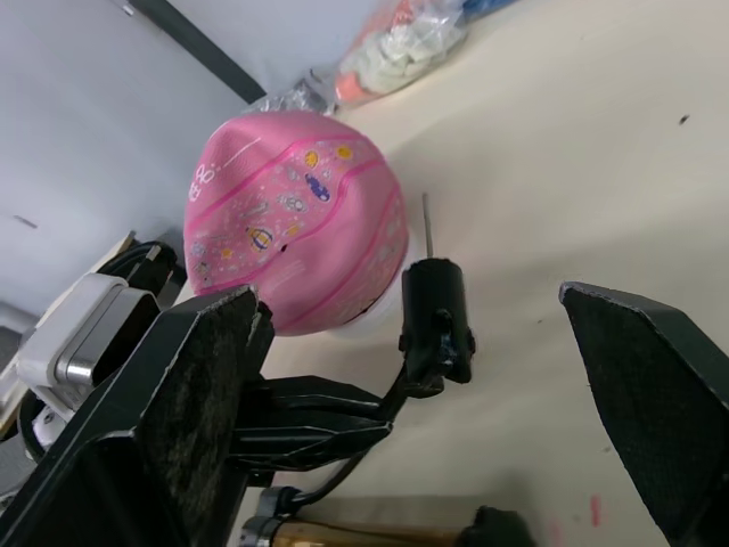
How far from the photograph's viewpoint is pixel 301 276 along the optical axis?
0.978 ft

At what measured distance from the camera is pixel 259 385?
0.627 feet

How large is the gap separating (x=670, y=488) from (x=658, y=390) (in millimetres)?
15

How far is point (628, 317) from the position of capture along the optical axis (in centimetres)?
7.7

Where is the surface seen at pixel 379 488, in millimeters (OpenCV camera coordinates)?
(9, 125, 252)

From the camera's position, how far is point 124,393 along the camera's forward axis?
0.059 m

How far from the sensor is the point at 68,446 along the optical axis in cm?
5.5

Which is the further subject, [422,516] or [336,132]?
[336,132]

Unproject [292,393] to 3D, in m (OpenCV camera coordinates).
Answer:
(-0.030, 0.051, 0.181)

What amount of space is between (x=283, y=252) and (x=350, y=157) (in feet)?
0.262

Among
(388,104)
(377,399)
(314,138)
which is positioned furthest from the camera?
(388,104)

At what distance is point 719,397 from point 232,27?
1055 mm

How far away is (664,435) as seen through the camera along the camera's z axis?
2.72 inches

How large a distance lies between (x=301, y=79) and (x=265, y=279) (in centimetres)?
50.9

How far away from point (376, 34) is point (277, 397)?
526 mm

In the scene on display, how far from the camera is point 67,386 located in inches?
6.02

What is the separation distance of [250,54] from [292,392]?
37.77 inches

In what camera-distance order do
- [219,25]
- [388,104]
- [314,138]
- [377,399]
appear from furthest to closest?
[219,25]
[388,104]
[314,138]
[377,399]

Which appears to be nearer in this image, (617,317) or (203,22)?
(617,317)

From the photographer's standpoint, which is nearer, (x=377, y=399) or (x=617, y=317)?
(x=617, y=317)

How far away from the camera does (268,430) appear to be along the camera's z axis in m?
0.174

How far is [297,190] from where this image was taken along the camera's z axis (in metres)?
0.299

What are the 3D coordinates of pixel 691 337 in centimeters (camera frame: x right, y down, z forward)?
(5.1, 1.1, 6.9)
